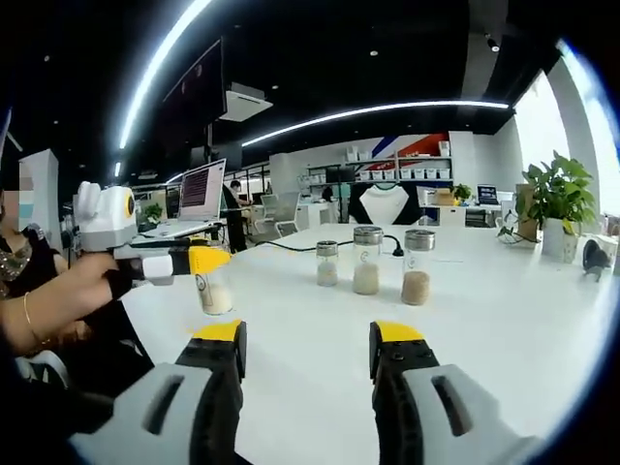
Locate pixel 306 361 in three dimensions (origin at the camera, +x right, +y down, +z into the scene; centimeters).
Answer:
(-0.1, 15.4, 20.6)

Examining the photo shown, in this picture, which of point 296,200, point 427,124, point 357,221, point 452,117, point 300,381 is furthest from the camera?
point 427,124

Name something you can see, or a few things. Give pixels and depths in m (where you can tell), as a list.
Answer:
- laptop (199, 199): 0.768 m
- white table (484, 329)

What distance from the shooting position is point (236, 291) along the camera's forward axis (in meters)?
0.41

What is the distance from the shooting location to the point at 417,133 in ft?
13.70

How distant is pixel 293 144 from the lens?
5.39m

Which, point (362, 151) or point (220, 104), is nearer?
point (220, 104)

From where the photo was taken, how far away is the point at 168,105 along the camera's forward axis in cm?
72.1

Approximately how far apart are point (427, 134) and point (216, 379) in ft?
18.22

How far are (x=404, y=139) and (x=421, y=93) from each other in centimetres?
172.1

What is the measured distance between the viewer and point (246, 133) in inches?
171.58

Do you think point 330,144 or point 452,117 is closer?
point 452,117

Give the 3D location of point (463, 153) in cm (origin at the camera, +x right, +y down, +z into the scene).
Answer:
(362.8, -182.4, 346.6)

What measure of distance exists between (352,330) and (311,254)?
41.1 cm

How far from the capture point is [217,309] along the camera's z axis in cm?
22.1

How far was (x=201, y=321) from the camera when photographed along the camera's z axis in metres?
0.29

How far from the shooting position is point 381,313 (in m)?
0.29

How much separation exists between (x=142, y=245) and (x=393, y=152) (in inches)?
211.52
